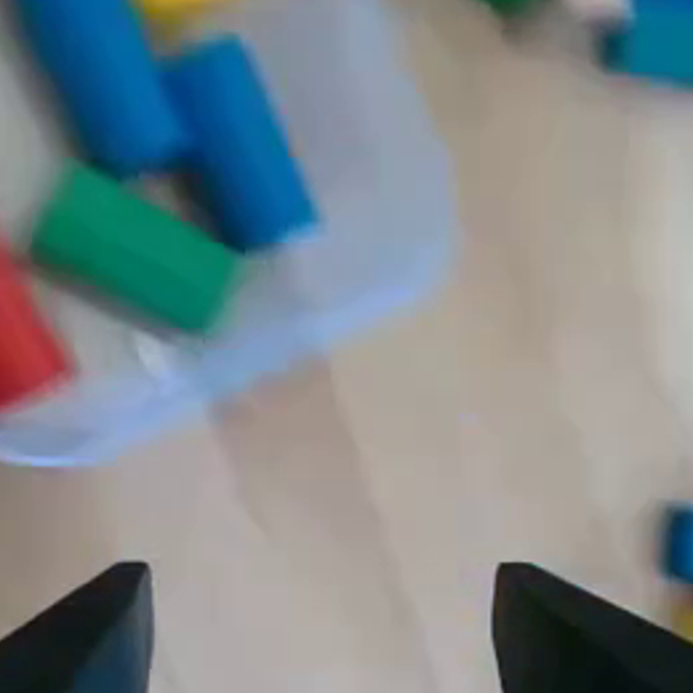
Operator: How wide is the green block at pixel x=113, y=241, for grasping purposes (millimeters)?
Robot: 30 millimeters
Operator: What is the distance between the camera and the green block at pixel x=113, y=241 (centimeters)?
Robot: 25 centimeters
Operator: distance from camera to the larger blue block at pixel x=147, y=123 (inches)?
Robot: 10 inches
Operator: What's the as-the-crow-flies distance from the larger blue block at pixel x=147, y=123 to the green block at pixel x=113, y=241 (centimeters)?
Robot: 4 centimeters
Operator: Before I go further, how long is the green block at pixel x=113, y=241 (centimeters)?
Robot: 6 centimeters
